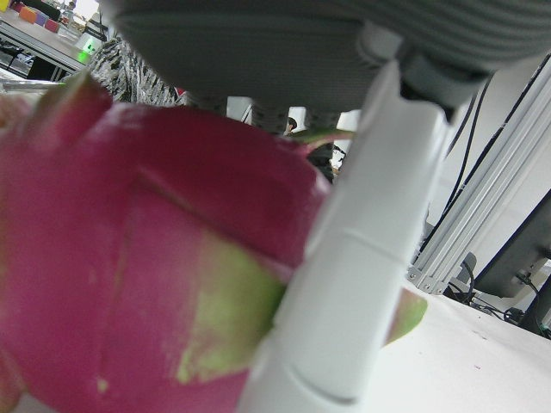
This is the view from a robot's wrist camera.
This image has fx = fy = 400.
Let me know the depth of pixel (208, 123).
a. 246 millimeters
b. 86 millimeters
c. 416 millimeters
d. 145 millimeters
b
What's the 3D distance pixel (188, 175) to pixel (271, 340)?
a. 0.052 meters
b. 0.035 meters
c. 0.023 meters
b
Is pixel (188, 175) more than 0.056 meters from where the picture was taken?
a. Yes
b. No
a
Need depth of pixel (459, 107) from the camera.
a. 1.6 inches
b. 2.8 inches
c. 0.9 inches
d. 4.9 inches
b
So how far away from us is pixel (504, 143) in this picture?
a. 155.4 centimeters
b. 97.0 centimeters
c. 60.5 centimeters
c
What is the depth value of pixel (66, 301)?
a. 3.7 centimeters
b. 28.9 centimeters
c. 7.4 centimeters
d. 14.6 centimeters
c
